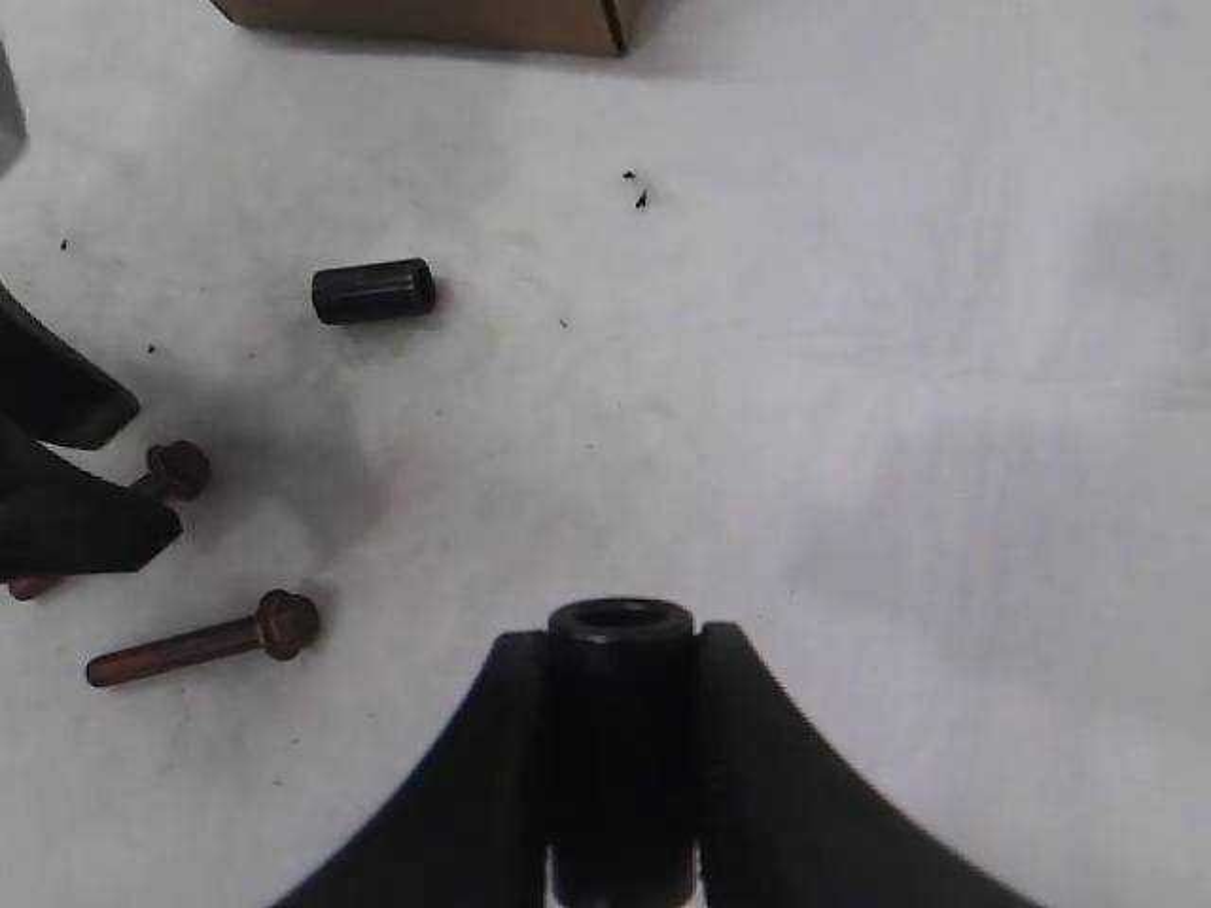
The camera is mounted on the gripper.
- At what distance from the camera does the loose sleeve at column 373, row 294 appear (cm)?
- 26.8 centimetres
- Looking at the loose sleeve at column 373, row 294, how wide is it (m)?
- 0.016 metres
